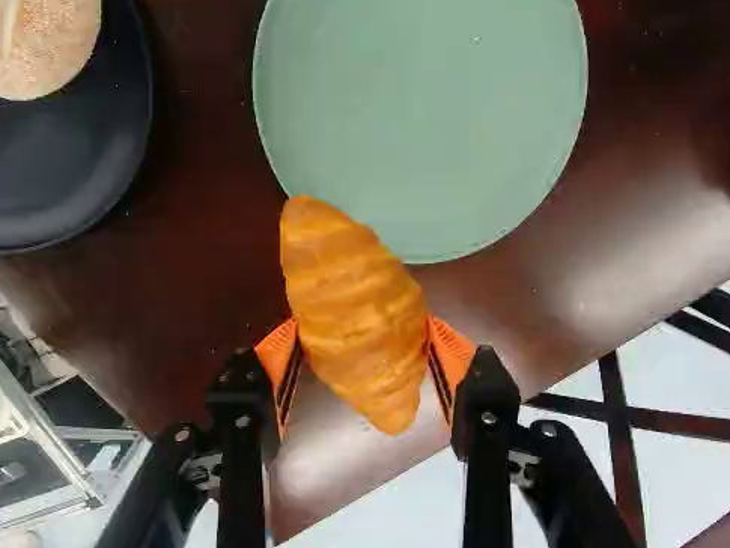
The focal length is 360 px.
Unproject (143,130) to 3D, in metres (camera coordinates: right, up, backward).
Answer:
(-0.161, 0.105, -0.259)

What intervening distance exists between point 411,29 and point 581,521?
30.3cm

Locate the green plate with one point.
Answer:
(423,70)

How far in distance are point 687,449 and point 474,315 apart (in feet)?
5.807

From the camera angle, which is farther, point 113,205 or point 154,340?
point 154,340

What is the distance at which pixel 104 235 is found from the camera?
0.293 metres

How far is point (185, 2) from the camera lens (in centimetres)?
25.7

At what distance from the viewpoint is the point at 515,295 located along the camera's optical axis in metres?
0.348

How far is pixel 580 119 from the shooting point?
0.287m

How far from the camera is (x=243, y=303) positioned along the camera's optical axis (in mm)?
322

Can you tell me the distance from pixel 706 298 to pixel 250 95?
62.3cm

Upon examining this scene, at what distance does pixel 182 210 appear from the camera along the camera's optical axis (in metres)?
0.295

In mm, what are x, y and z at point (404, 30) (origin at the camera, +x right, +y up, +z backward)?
(29, 181, -267)

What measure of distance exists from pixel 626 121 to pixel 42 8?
1.414 ft

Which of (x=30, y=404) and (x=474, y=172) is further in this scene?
(x=30, y=404)

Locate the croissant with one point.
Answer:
[352, 310]

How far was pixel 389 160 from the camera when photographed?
0.290m

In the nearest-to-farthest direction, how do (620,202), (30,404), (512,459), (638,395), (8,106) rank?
(512,459), (8,106), (620,202), (30,404), (638,395)

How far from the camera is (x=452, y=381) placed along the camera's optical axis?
0.145 meters
